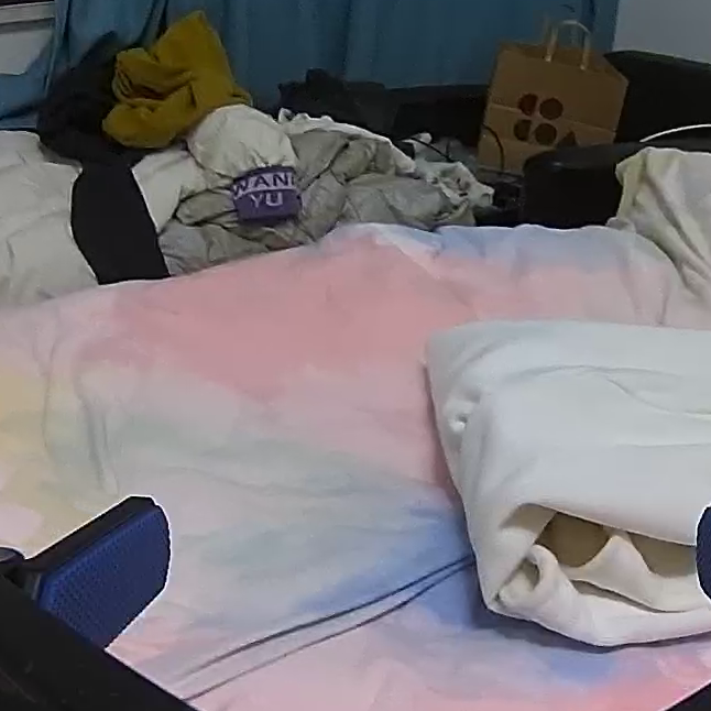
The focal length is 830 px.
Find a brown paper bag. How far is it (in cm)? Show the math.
Location: (551, 91)
Edges: (488, 87), (621, 109)
Size in the image = sqrt((621 - 488)^2 + (109 - 87)^2) = 135 px
True size: about 30.3 cm
Depth = focal length * true size / size in the image = 830 * 30.3 / 135 = 186.3 cm
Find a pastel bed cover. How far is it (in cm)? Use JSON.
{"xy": [259, 395], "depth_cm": 61.5}
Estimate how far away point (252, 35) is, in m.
1.74
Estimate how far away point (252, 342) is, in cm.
67.2
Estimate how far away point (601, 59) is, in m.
1.86
